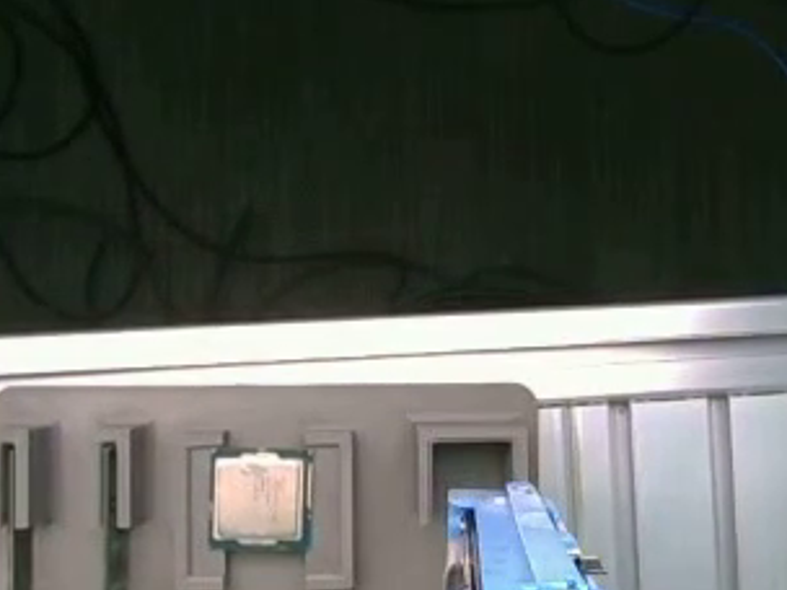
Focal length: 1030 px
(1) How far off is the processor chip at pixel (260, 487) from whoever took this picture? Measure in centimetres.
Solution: About 37.6cm from the camera.
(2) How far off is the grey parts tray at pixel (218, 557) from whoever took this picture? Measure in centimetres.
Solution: About 37.9cm from the camera.
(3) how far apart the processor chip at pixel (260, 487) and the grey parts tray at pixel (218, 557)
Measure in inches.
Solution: It's about 1.2in.
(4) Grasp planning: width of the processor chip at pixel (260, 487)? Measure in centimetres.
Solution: 3.4cm wide.
